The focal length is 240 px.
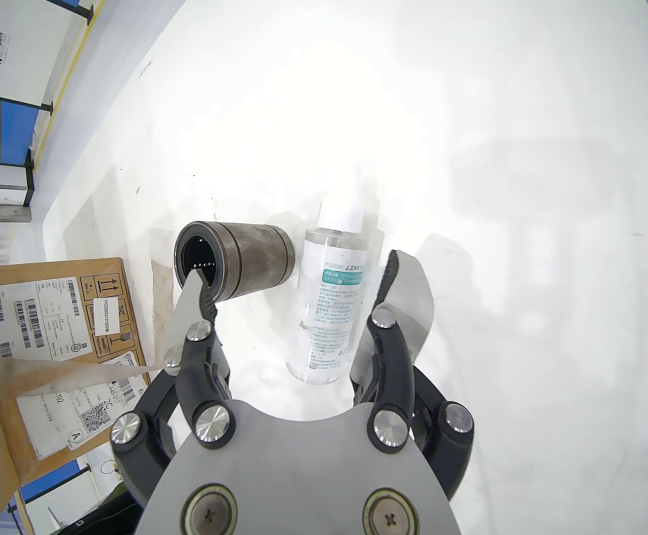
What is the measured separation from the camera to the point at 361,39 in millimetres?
148

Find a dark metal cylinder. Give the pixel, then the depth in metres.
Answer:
[247, 259], 0.147 metres

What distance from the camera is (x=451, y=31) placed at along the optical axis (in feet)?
0.397

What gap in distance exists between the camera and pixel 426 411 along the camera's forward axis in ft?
0.237

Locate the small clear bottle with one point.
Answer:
[330,303]

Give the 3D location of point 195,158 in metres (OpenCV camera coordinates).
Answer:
(-0.116, -0.103, 0.245)

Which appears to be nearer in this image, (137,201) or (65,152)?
(137,201)

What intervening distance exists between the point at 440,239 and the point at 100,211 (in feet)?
1.574

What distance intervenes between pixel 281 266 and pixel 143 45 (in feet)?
7.292

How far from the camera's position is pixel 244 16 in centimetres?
19.5

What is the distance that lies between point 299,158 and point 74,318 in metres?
0.330

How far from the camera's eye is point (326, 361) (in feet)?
0.481

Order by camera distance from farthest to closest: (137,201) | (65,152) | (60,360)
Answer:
(65,152)
(137,201)
(60,360)

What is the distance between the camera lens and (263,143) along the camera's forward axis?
198 millimetres

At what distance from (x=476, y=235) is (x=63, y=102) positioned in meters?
3.839

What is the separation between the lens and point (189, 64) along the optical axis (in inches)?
9.35

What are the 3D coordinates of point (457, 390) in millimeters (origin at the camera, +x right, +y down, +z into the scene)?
(88, 77, 139)

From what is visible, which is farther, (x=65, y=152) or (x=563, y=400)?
(x=65, y=152)

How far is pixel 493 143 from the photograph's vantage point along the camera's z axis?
118mm
